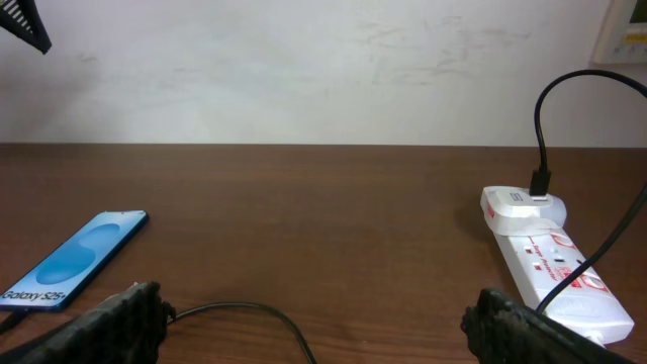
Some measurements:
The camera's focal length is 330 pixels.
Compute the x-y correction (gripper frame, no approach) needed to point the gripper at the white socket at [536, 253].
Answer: 20.4 centimetres right; 12.0 centimetres down
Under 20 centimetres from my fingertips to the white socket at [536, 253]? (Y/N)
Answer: N
